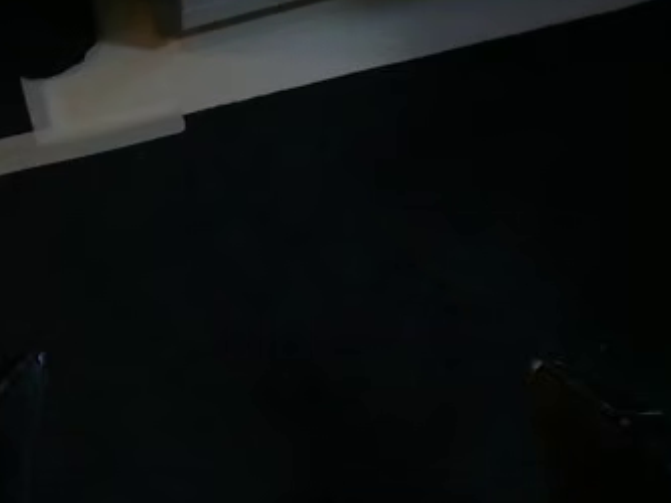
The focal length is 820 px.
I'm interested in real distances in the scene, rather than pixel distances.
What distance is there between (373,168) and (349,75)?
80mm

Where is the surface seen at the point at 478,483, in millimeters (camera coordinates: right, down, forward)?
(110, 181, 648)

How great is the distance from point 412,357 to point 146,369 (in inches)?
8.24

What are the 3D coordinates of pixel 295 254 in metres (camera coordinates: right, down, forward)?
(-0.033, 0.003, 0.657)

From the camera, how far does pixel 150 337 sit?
62.6 cm

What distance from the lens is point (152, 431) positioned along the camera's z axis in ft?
2.014

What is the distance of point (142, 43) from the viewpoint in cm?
66.4

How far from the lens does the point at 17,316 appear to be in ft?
2.007

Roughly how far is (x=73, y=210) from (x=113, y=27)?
157mm

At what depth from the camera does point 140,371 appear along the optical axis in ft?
2.036

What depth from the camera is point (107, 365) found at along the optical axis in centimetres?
61.7

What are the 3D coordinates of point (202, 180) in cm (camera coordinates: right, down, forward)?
(-10.7, -5.7, 65.5)

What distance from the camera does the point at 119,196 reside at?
0.641 m

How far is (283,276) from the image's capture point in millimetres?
652

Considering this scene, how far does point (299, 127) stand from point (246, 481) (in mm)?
286

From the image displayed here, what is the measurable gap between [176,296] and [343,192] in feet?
0.522

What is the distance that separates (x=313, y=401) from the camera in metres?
0.639

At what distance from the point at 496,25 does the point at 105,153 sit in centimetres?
34.3
